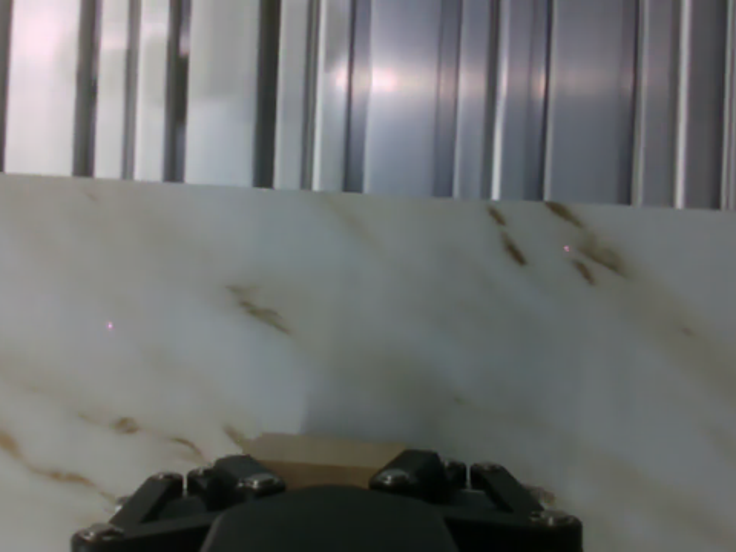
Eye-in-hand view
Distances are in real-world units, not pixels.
The Euclidean distance from pixel (439, 243) to pixel (157, 353) measures 0.133 meters.
Pixel (390, 98) lies at a distance from pixel (138, 197) of about 0.119 meters.
The direct distance between pixel (321, 264) and pixel (591, 186) works out to 0.123 meters.
